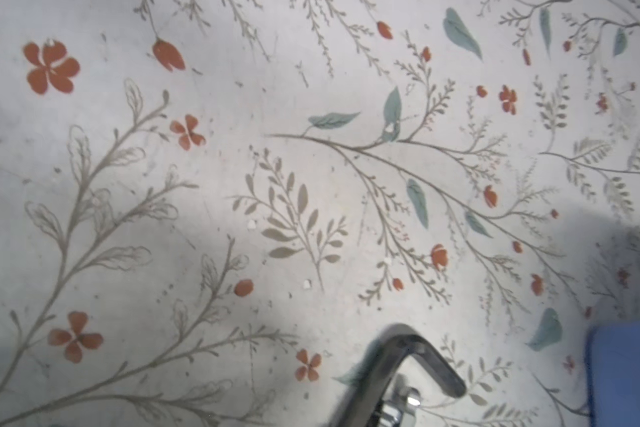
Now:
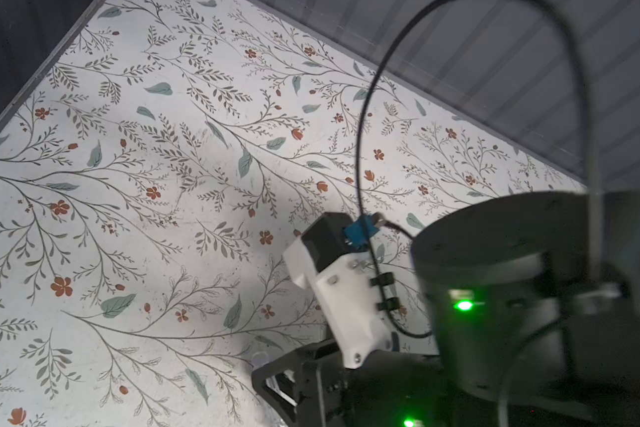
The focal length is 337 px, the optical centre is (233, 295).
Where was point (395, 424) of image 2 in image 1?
moved
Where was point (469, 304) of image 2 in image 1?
out of view
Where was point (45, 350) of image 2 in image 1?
out of view
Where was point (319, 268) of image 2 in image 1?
moved
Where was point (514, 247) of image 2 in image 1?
moved
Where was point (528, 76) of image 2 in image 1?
out of view
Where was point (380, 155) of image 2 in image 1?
out of view
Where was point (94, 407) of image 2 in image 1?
out of view
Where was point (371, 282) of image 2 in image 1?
moved
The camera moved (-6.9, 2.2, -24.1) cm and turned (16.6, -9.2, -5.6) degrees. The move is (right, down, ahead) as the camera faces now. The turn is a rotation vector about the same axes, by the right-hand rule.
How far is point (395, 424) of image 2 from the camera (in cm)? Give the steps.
Same point in image 1: it moved, so can't triangulate
Estimated depth ≈ 19.0 cm
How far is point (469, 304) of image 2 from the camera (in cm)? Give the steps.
Same point in image 1: out of view, so can't triangulate
Estimated depth ≈ 13.0 cm
